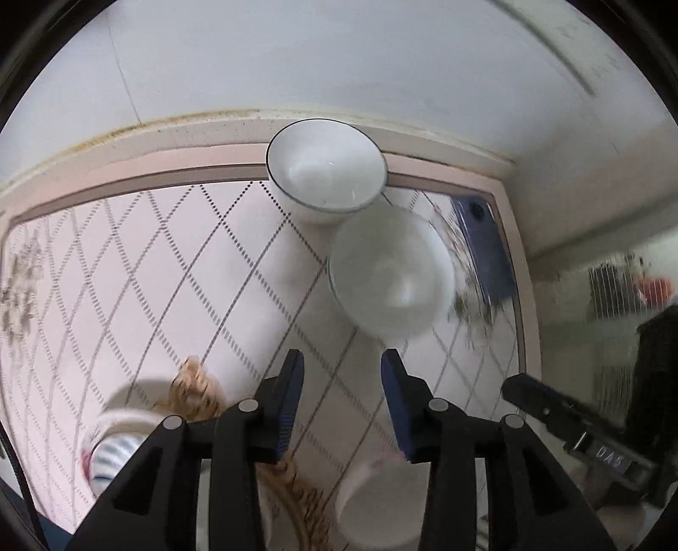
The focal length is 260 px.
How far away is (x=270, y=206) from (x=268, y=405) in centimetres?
21.5

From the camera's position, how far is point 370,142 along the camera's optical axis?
0.24 meters

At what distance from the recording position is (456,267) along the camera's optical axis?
0.29 meters

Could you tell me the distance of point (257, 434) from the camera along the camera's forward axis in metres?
0.06

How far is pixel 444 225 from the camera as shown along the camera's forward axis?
0.30m

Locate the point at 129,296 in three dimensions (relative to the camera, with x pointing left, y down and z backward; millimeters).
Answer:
(203, 8, -191)

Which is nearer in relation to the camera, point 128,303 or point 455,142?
point 128,303

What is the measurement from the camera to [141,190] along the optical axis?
211mm

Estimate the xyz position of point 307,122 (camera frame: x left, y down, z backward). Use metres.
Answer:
(0.033, -0.166, -0.221)

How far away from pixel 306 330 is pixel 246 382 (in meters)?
0.07

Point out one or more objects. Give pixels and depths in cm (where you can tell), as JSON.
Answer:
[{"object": "white dish", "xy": [373, 509], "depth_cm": 20.9}, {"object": "diamond-patterned tabletop", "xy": [170, 271], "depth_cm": 20.8}, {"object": "dark-rimmed white bowl", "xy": [326, 165], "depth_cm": 26.2}, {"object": "striped bowl", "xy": [112, 458]}]

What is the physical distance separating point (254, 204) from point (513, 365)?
1.272 feet

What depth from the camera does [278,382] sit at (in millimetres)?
86

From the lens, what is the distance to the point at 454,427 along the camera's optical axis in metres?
0.06

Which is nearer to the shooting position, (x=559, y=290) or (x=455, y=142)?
(x=455, y=142)

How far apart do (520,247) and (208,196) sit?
444 millimetres

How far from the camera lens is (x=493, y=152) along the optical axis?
328mm

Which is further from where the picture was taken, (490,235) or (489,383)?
(490,235)
